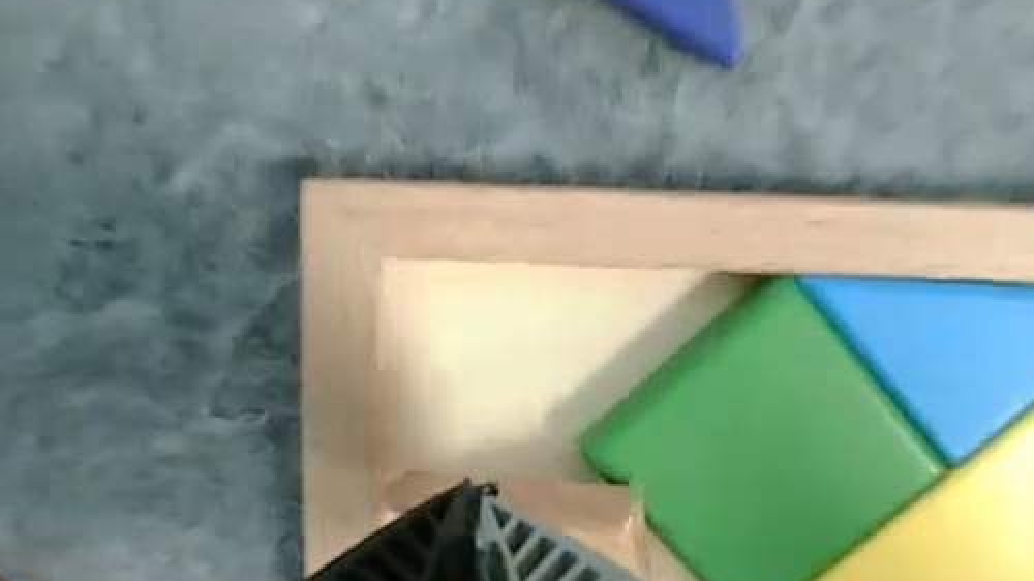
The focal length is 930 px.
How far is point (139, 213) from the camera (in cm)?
12.6
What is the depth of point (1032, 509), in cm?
12.5
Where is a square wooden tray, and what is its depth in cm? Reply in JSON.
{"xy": [480, 319], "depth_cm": 12.7}
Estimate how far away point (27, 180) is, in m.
0.125
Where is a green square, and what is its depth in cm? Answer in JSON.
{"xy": [770, 453], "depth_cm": 12.4}
